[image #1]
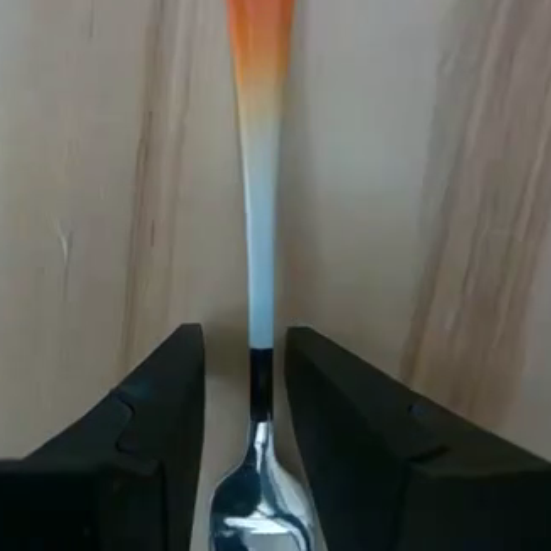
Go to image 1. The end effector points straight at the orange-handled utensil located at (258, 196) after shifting 1 mm right and 31 mm up.
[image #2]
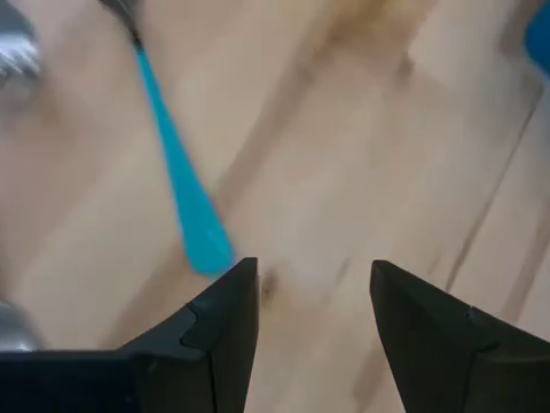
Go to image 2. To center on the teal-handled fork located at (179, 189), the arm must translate left.
